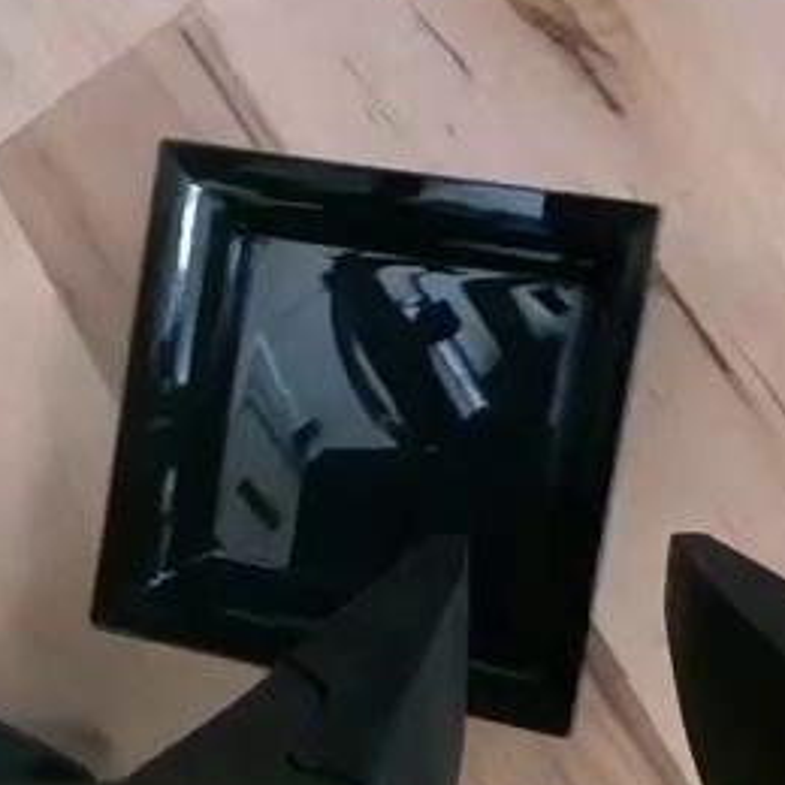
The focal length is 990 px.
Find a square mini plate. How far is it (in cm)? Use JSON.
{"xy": [390, 321], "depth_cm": 13.2}
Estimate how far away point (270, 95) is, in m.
0.136
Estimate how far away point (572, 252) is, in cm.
12.6
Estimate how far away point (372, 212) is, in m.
0.129
